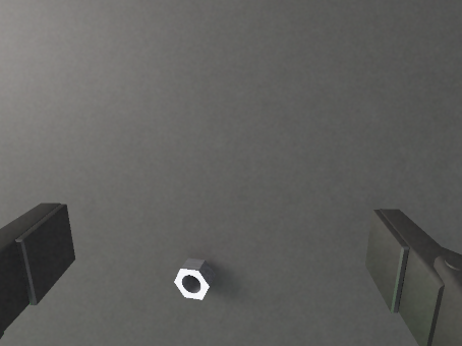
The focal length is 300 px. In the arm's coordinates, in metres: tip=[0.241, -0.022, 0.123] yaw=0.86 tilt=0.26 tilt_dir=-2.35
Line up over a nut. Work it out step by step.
Nut: at (192, 284)
Going straight down, the gripper lands at: (257, 175)
Offset right in the picture: about -0.037 m
Offset up in the picture: about -0.073 m
Picture right, in the arm's axes = (cos(yaw), sin(yaw)) = (cos(0.86), sin(0.86)) = (0.652, 0.758)
Picture up, in the arm's axes = (-sin(yaw), cos(yaw)) = (-0.758, 0.652)
Move = offset right * picture right + offset up * picture up = -0.037 * (0.652, 0.758) + (-0.073) * (-0.758, 0.652) = (0.031, -0.076) m
New position = tip + move = (0.241, -0.022) + (0.031, -0.076) = (0.272, -0.098) m
Length of the move = sqrt(0.031^2 + (-0.076)^2) = 0.082 m
Lined up to begin with (within 0.02 m)? 0.082 >= 0.02, so no
